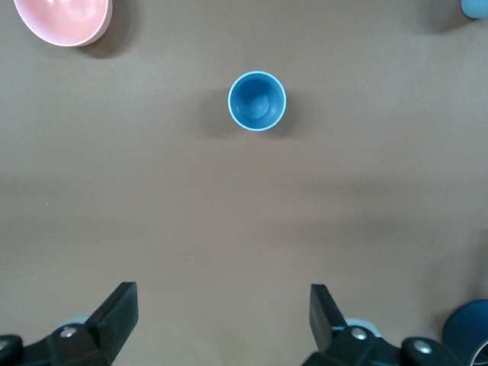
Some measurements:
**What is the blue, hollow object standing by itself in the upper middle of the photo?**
It is a cup.

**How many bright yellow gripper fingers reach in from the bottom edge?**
Two, but they're black, not yellow.

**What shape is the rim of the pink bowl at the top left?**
Round, partly cut off.

**Quick one: fingertip distance to the upright cup at (258,101)?**
39 cm.

